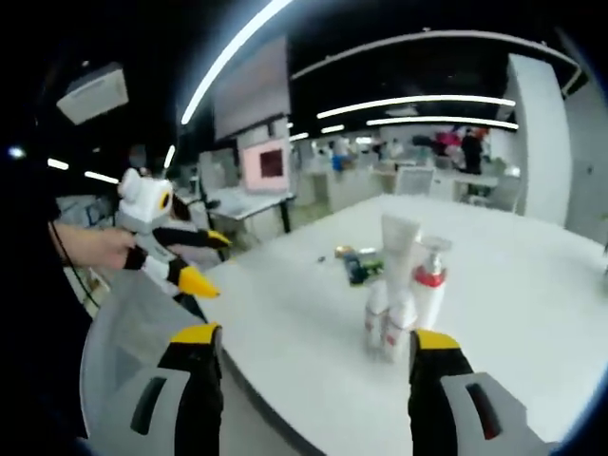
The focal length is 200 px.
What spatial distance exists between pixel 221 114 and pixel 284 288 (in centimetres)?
90.7

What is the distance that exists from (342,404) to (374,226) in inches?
24.30

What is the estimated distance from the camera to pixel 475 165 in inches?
109.66

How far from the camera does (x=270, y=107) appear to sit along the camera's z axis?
0.578m

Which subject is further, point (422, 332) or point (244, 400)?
point (244, 400)

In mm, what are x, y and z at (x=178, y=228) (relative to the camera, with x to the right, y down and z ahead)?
(-217, -14, 263)

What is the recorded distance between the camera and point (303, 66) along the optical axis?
2544 mm

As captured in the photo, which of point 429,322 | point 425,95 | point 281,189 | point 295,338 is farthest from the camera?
point 425,95

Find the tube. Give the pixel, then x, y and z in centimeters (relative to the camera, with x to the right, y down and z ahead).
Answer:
[399, 249], at (10.2, 1.5, 23.3)

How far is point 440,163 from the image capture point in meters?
3.406

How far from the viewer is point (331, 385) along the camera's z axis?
0.702ft

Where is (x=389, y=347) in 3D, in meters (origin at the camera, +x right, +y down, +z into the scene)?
(0.096, 0.143, 0.223)

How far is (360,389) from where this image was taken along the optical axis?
0.657 ft

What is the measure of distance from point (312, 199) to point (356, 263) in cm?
344.1

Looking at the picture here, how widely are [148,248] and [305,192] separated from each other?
371.4 centimetres

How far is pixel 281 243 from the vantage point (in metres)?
0.682

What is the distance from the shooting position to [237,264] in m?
0.573

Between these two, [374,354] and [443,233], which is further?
[443,233]
